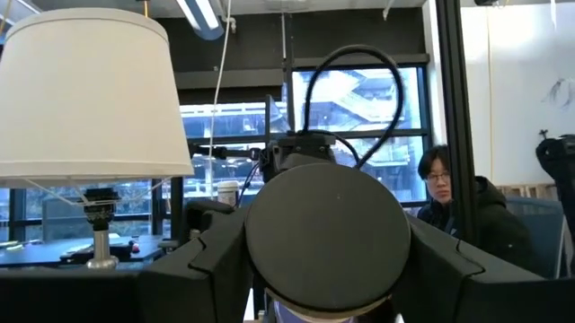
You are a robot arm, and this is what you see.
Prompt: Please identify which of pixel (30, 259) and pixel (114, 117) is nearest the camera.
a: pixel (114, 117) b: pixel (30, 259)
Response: a

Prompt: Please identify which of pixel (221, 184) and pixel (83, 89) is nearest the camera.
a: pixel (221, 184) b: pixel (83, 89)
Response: b

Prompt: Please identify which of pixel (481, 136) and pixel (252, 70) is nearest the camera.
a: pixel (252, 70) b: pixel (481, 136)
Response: b

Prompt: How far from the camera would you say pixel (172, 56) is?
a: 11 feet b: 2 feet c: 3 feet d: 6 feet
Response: a

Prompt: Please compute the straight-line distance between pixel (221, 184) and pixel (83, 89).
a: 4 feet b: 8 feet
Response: a

